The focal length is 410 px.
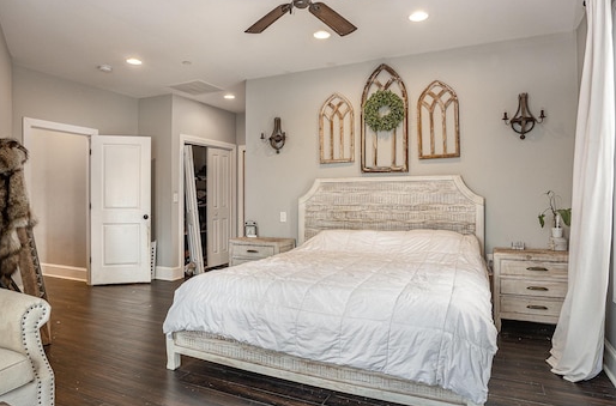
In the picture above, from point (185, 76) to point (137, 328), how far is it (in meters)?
3.02

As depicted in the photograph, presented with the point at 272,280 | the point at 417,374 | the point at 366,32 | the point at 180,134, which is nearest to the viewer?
the point at 417,374

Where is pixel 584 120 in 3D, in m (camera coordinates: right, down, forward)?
(1.86, -0.56, 2.70)

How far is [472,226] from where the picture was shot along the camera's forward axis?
399 cm

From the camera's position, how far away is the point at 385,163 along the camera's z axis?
4426 mm

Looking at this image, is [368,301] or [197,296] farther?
[197,296]

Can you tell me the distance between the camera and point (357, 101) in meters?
4.54

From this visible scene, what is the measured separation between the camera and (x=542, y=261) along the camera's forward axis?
335 cm

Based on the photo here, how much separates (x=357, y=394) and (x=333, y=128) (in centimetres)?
312

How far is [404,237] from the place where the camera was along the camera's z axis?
12.5ft

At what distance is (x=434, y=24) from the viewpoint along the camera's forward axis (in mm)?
3551

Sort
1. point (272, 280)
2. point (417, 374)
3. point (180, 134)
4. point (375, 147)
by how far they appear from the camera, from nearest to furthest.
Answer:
point (417, 374) < point (272, 280) < point (375, 147) < point (180, 134)

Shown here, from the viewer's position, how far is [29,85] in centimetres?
475

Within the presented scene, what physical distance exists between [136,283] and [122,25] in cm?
343

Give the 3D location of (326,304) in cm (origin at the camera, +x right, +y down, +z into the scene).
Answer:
(10, 57, 226)

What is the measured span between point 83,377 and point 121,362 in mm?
281

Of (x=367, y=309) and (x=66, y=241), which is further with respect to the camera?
(x=66, y=241)

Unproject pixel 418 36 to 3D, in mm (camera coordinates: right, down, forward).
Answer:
(1050, -1576, 3810)

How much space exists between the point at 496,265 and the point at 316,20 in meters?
2.62

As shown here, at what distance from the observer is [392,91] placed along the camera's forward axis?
14.3 feet

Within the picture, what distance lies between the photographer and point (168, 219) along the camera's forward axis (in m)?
5.87

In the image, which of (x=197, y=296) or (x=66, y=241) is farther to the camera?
(x=66, y=241)

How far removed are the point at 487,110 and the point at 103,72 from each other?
436 cm
